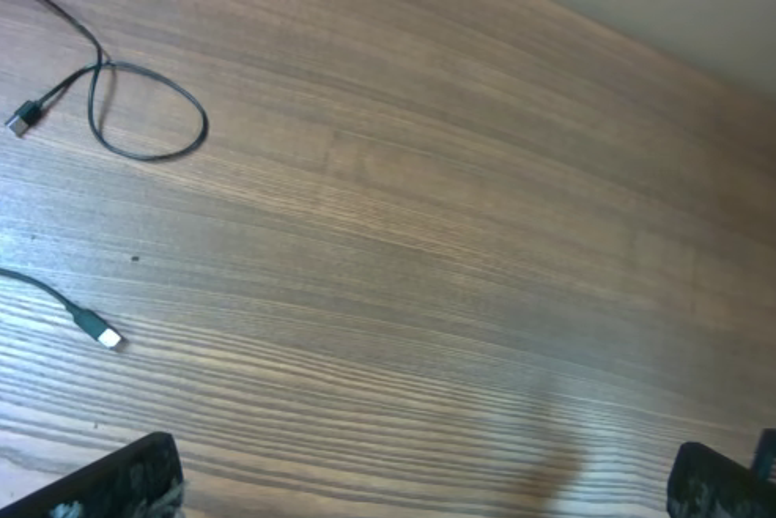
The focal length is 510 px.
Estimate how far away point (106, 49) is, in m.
0.45
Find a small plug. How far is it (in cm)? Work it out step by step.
Location: (27, 115)
Edges: (11, 131), (38, 104)
Size in the image = sqrt((38 - 11)^2 + (131 - 104)^2) = 38 px
Physical size: about 3.0 cm
Depth = focal length * physical size / size in the image = 510 * 3.0 / 38 = 40.3 cm
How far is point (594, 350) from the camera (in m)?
0.57
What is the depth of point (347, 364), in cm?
46.6
